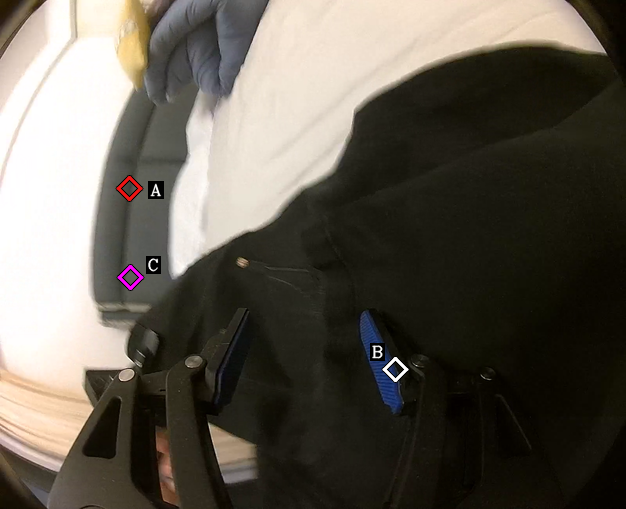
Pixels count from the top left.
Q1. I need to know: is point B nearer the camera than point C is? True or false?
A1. true

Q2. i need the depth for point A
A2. 1.25 metres

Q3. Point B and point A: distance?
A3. 1.76 metres

